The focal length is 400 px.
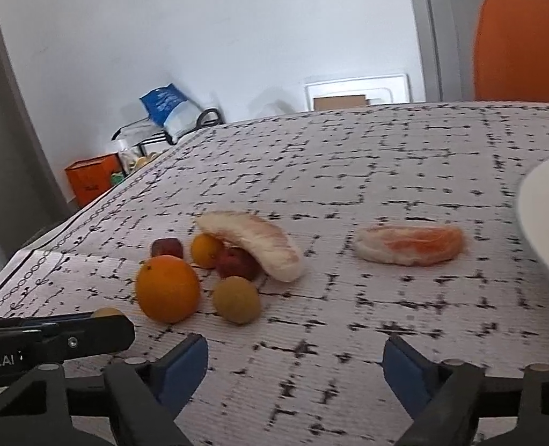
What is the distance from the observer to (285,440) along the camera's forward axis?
147 mm

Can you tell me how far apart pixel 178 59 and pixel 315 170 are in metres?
1.850

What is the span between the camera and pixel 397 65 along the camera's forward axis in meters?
1.558

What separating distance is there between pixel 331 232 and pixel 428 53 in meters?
1.508

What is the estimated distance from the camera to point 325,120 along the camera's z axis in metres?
0.508

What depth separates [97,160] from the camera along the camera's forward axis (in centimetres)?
232.7

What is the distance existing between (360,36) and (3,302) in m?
1.635

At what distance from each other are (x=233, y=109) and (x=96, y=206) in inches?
63.97

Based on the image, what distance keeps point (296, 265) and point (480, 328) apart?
10.5 centimetres

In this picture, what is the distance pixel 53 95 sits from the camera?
7.659 feet

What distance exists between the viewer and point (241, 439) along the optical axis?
152mm

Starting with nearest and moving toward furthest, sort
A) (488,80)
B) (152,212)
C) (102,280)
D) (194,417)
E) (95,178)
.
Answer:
(194,417) < (102,280) < (152,212) < (488,80) < (95,178)

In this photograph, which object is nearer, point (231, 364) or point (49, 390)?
point (49, 390)

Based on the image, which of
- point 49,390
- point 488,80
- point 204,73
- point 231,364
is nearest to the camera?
point 49,390

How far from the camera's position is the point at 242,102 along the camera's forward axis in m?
1.930

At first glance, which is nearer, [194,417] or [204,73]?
[194,417]

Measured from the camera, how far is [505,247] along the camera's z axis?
21.3cm

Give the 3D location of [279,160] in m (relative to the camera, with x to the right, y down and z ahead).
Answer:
(0.005, -0.066, 0.417)

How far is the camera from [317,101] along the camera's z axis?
175.1 centimetres

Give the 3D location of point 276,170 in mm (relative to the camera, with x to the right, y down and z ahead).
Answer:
(2, -52, 392)

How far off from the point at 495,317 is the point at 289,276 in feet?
0.373

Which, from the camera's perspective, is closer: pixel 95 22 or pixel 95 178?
pixel 95 22

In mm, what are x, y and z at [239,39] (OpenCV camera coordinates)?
(-174, -871, 1759)
